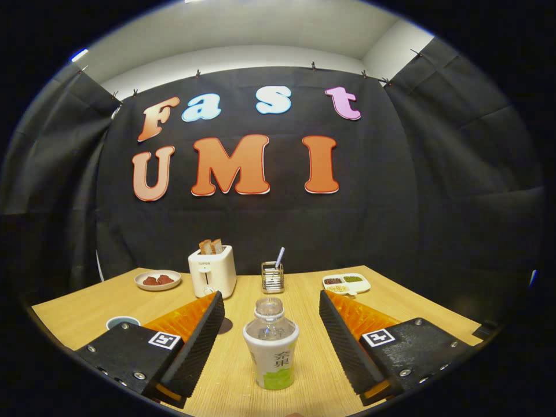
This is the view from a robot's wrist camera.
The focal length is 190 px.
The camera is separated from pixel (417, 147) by 73.5 cm.
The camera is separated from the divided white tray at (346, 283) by 51.8 cm.
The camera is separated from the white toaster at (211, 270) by 47.7 cm.
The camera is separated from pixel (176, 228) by 77.3 cm.
